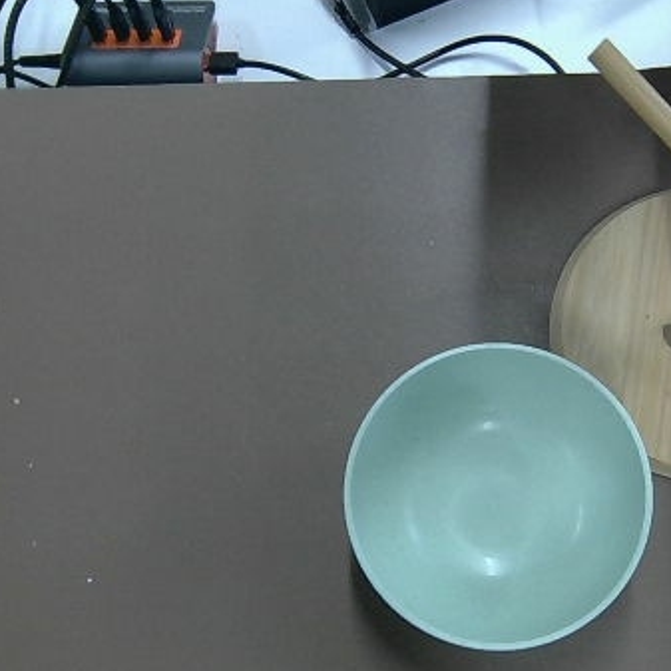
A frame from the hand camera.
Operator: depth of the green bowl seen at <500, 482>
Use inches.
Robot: 17.7 in
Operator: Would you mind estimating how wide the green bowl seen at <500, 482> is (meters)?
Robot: 0.134 m
